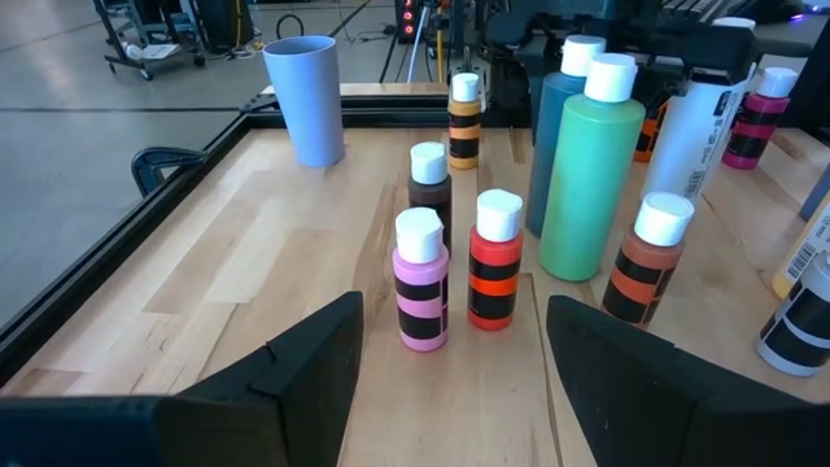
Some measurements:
Looking through the camera, which side of the dark bottle near (431, 182) does the green paint bottle near (603, 116) not sit on, left or right?
A. right B. left
B
In a mirrored copy of this image, which would be further right, the green paint bottle near (603, 116) or the dark bottle near (431, 182)?
A. the green paint bottle B. the dark bottle
B
If detections are sorted by top-left-origin y in descending order, which comes first, the white cap near (499, 203) or the green paint bottle near (603, 116)?
A. the green paint bottle B. the white cap
B
